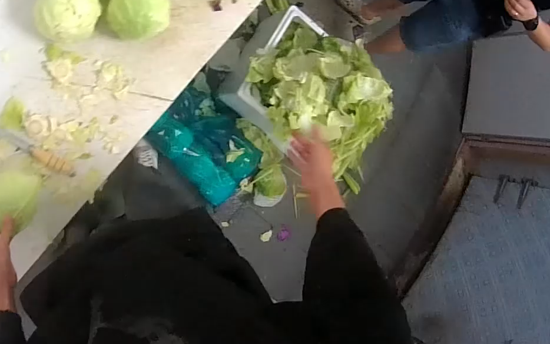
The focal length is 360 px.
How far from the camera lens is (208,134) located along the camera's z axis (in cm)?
145.5

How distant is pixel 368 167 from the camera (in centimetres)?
251.6

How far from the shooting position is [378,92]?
129.3 cm

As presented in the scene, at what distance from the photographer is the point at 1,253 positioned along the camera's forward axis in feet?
1.559

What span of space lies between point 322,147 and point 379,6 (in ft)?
4.878

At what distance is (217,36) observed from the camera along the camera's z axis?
742 mm

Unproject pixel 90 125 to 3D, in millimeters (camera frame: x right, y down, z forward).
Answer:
(-361, -88, 643)

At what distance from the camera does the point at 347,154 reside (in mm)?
1488

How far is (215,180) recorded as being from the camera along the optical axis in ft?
4.748

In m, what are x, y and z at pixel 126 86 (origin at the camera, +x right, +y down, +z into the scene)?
(-0.294, -0.170, 0.665)

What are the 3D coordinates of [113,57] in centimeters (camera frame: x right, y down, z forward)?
(-31.9, -23.0, 64.5)

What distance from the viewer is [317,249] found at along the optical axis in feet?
1.790

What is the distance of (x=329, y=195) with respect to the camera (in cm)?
65.9
